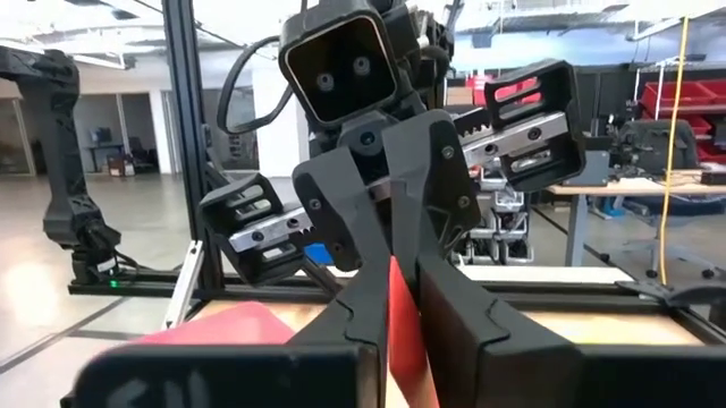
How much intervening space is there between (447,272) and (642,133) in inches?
123.43

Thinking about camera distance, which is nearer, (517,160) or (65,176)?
(517,160)

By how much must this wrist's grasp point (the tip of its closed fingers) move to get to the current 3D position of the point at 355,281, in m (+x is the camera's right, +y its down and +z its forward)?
(-0.013, -0.001, -0.024)

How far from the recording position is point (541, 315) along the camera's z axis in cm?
54.8

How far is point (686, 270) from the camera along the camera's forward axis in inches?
101.93

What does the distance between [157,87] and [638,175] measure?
18.024ft

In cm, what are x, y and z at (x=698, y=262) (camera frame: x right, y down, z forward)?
(234.9, 39.8, 257.3)

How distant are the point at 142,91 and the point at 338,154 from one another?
233.47 inches

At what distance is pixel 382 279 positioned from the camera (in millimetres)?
86

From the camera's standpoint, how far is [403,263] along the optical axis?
0.352 feet

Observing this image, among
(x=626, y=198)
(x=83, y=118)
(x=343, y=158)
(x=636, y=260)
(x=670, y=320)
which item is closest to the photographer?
(x=343, y=158)

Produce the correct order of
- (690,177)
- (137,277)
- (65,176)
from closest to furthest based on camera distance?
1. (65,176)
2. (137,277)
3. (690,177)

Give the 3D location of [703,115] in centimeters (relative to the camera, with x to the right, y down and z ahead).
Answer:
(332.7, -89.5, 358.5)

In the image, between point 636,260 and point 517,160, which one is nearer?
point 517,160

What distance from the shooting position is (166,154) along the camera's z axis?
5.194 meters

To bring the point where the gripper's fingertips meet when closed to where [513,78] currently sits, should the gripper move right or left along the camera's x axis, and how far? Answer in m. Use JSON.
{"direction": "right", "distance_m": 0.054}

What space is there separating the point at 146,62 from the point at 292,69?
588.7 cm

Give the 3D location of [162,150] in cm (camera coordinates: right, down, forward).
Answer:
(-287.1, -79.2, 518.3)

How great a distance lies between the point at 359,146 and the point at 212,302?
552 millimetres

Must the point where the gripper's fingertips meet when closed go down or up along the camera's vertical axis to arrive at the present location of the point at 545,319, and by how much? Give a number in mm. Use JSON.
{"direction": "down", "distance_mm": 149}

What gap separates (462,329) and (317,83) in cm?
13.8

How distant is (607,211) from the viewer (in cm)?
342.6

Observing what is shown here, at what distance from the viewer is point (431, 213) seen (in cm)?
16.0

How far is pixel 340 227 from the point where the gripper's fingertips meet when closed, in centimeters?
6.2

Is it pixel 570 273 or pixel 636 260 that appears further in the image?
pixel 636 260

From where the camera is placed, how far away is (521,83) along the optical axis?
17.1 centimetres

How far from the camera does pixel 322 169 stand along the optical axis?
0.157 metres
